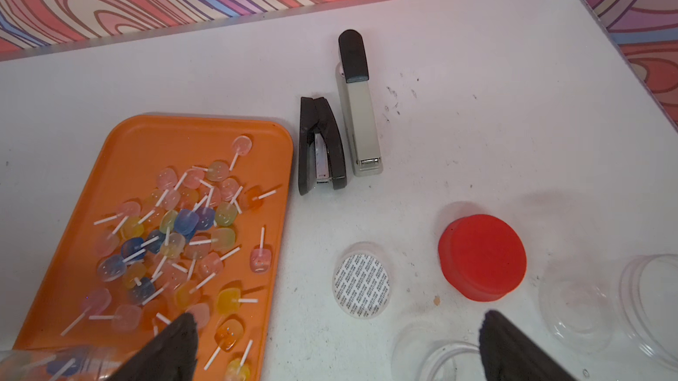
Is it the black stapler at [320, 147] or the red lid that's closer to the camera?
the red lid
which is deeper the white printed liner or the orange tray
the orange tray
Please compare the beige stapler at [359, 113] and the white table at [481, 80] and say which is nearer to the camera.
the beige stapler
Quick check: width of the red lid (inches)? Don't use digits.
three inches
